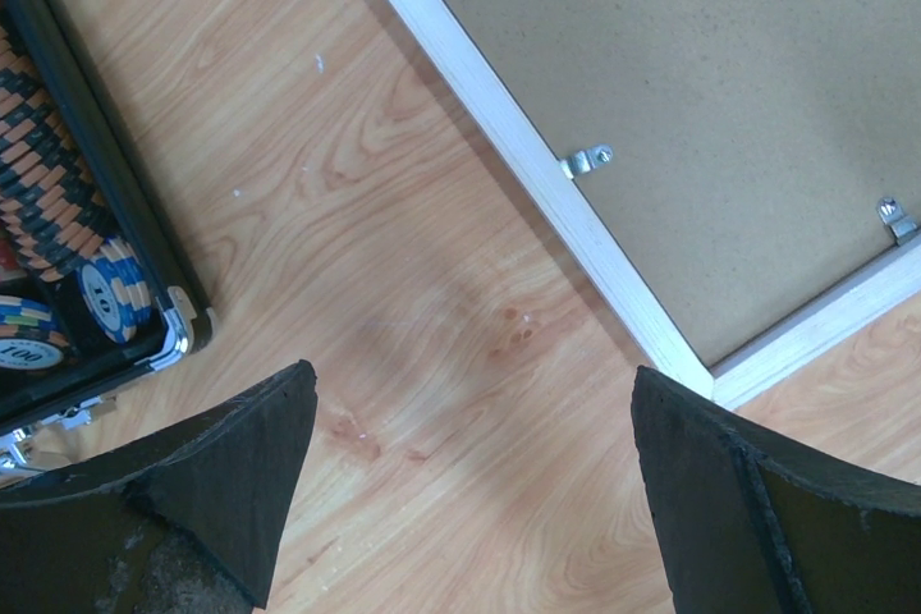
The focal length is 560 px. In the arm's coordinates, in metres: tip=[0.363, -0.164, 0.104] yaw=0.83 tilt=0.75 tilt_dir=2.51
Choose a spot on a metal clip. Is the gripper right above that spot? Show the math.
Metal clip: pixel (585, 160)
Where the gripper would land: (492, 323)
Offset right in the image ≈ 0.036 m
Offset up in the image ≈ 0.068 m
Image right, in the arm's axes = (cos(yaw), sin(yaw)) = (cos(0.83), sin(0.83)) = (0.675, 0.738)
Image up, in the arm's axes = (-sin(yaw), cos(yaw)) = (-0.738, 0.675)
Move = offset right × image right + offset up × image up = 0.036 × (0.675, 0.738) + 0.068 × (-0.738, 0.675) = (-0.026, 0.072) m
Target = tip + move = (0.363, -0.164) + (-0.026, 0.072) = (0.337, -0.092) m
Distance to move = √((-0.026)² + 0.072²) = 0.077 m
Lined up (within 0.02 m)? 0.077 ≥ 0.02, so no
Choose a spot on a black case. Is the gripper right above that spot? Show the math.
Black case: pixel (13, 403)
Where the gripper would land: (492, 323)
Offset right in the image ≈ -0.190 m
Offset up in the image ≈ -0.033 m
Image right, in the arm's axes = (cos(yaw), sin(yaw)) = (cos(0.83), sin(0.83)) = (0.675, 0.738)
Image up, in the arm's axes = (-sin(yaw), cos(yaw)) = (-0.738, 0.675)
Move = offset right × image right + offset up × image up = -0.190 × (0.675, 0.738) + (-0.033) × (-0.738, 0.675) = (-0.104, -0.162) m
Target = tip + move = (0.363, -0.164) + (-0.104, -0.162) = (0.259, -0.326) m
Distance to move = √((-0.104)² + (-0.162)²) = 0.193 m
Lined up (within 0.02 m)? 0.193 ≥ 0.02, so no
